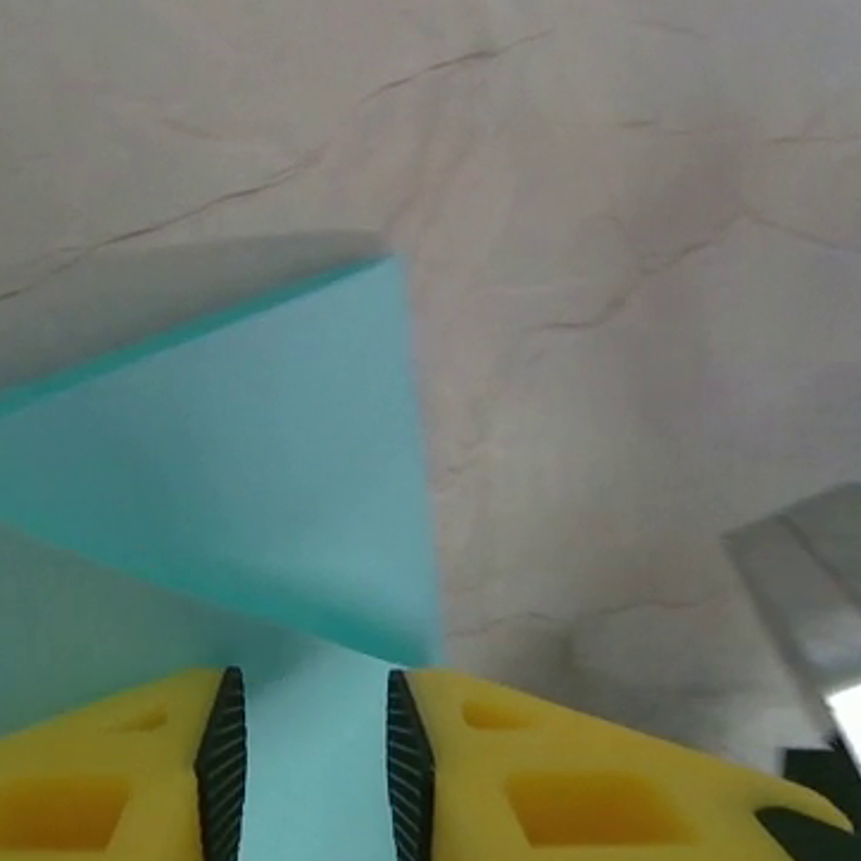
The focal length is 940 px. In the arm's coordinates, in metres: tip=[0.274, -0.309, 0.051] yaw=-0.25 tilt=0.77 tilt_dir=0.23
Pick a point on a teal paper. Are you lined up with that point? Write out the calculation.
Teal paper: at (203, 495)
Where the gripper would land, going straight down: (155, 623)
Gap right in the picture ≈ 0.006 m
Gap up in the picture ≈ 0.015 m
Picture right, in the arm's axes = (cos(yaw), sin(yaw)) = (cos(-0.25), sin(-0.25)) = (0.969, -0.247)
Picture up, in the arm's axes = (-sin(yaw), cos(yaw)) = (0.247, 0.969)
Move = gap right × picture right + gap up × picture up = 0.006 × (0.969, -0.247) + 0.015 × (0.247, 0.969) = (0.010, 0.013) m
Target = tip + move = (0.274, -0.309) + (0.010, 0.013) = (0.284, -0.296) m
Distance to move = √(0.010² + 0.013²) = 0.016 m
Lined up (within 0.02 m)? 0.016 < 0.02, so yes
